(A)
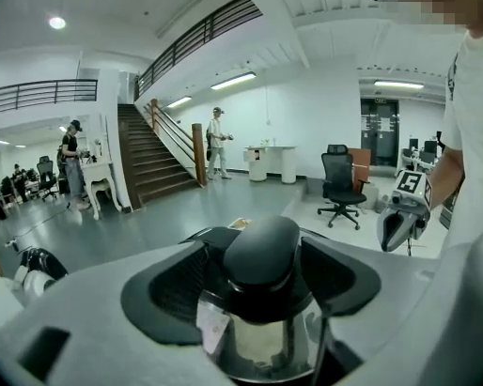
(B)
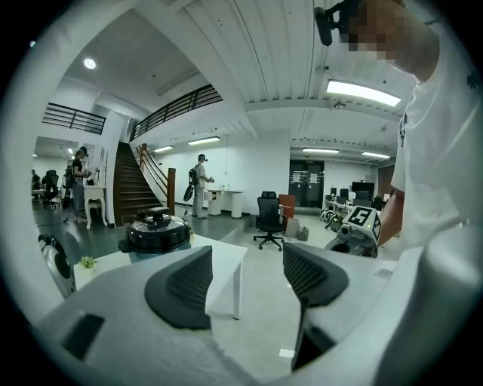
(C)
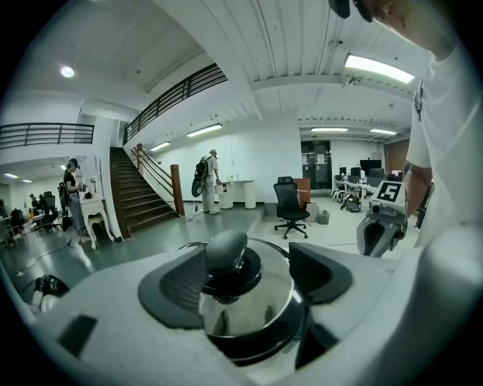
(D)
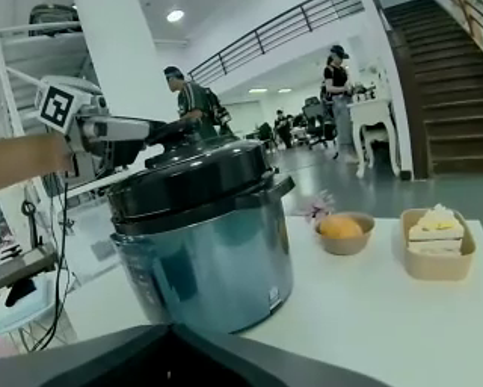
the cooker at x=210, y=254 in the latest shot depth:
0.24m
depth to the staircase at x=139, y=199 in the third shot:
2.24m
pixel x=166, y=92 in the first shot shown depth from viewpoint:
3.45m
